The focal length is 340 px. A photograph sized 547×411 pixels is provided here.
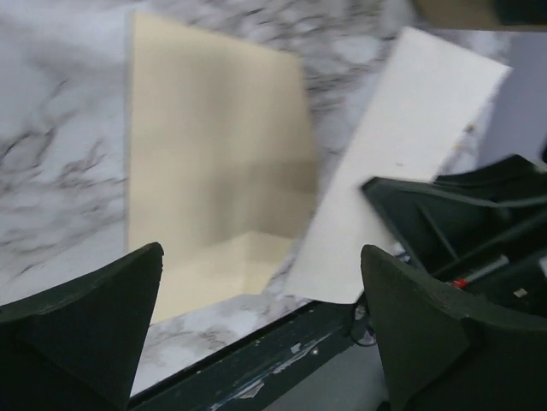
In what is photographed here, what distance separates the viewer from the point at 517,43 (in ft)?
1.97

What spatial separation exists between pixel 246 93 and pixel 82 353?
212 millimetres

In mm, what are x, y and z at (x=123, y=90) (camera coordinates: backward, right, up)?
(-197, -91, 71)

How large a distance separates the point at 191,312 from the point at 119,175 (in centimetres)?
14.0

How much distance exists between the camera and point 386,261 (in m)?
0.12

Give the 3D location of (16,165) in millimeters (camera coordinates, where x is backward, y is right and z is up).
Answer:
(-175, -137, 23)

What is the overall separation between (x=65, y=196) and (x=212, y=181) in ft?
0.33

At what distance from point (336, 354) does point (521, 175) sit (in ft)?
1.31

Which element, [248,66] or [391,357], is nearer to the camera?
[391,357]

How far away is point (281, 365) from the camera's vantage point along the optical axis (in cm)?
42.4

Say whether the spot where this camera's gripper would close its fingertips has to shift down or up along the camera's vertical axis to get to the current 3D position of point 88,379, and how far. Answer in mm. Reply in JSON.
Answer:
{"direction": "down", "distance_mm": 28}

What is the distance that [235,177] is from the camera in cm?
27.7

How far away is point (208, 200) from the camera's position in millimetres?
265

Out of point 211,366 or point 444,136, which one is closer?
point 444,136

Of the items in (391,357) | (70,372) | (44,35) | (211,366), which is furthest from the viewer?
(211,366)

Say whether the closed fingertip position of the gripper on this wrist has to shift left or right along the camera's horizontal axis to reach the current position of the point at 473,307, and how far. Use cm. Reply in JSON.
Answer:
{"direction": "right", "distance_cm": 5.3}

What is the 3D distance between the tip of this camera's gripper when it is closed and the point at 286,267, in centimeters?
22.2

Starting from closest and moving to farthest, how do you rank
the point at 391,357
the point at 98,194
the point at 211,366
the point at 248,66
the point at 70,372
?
the point at 70,372 < the point at 391,357 < the point at 98,194 < the point at 248,66 < the point at 211,366

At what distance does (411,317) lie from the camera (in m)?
0.10

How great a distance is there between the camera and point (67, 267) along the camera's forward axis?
211mm

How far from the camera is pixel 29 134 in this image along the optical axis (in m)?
0.17

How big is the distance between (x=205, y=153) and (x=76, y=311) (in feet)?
0.58

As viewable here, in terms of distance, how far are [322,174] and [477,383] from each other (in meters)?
0.30

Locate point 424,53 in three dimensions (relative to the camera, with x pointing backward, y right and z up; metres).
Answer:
(-0.161, 0.072, 0.076)

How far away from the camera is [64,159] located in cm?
18.9

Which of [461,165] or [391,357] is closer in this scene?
[391,357]

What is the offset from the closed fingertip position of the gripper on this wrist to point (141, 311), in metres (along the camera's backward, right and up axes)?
(0.024, -0.044, -0.019)
